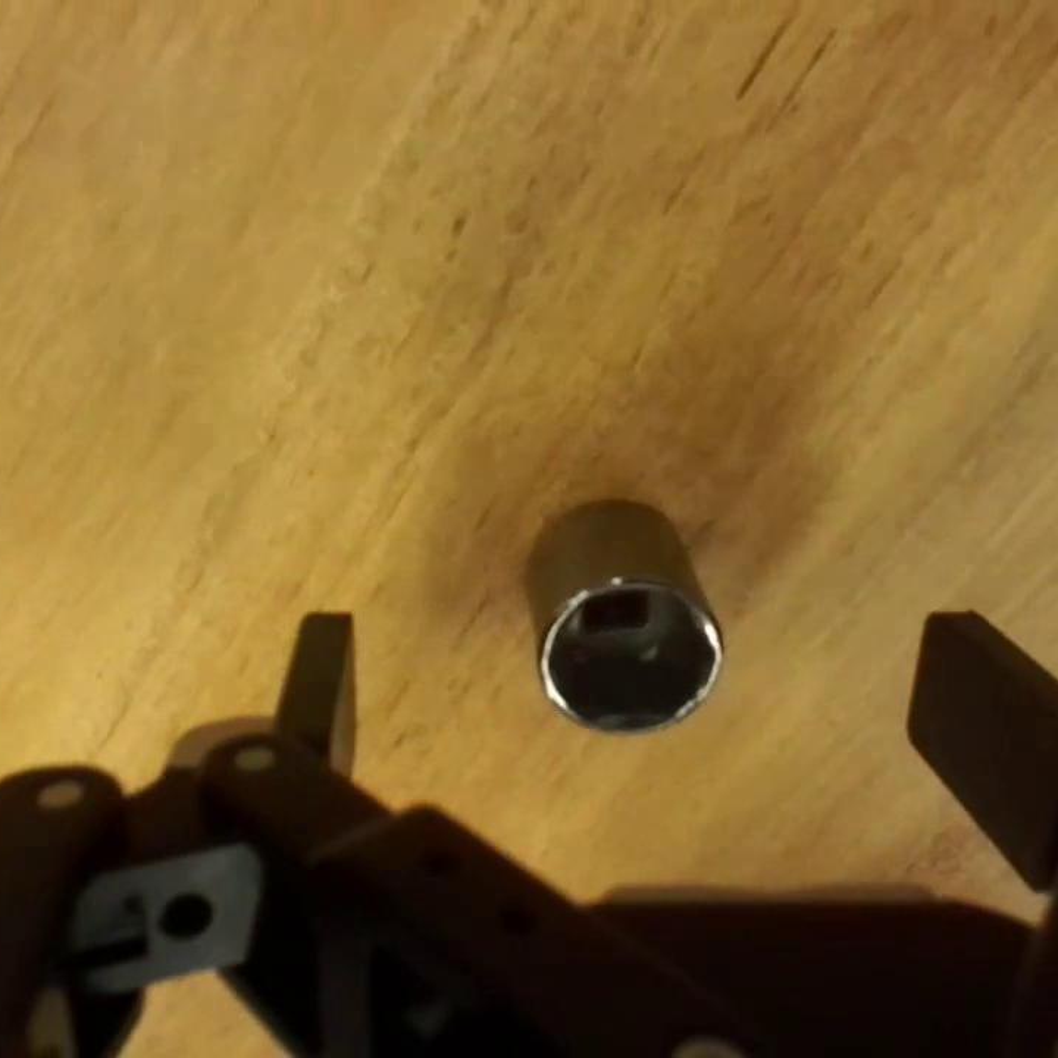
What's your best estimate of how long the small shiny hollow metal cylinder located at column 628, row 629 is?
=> 1.4 inches
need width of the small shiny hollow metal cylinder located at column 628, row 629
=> 1.0 inches
